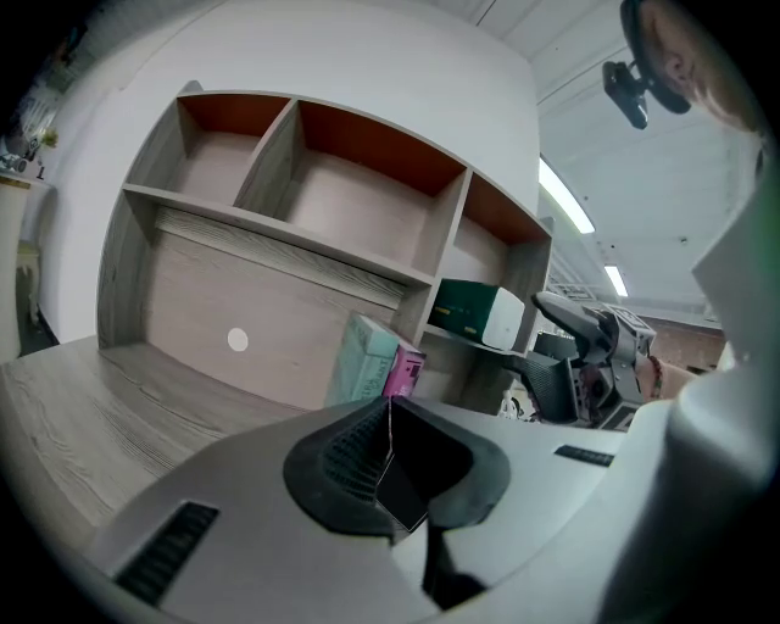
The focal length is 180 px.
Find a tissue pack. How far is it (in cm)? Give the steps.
Pixel: (482, 312)
Edge pixels: (468, 339), (487, 283)
Span in the image = √((487 − 468)² + (339 − 283)²) = 59 px
Actual span ≈ 7.3 cm
Depth = focal length × actual span / span in the image = 180 × 7.3 / 59 = 22.3 cm
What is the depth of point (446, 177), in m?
0.29
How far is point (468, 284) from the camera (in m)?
0.24
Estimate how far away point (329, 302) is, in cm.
34.5
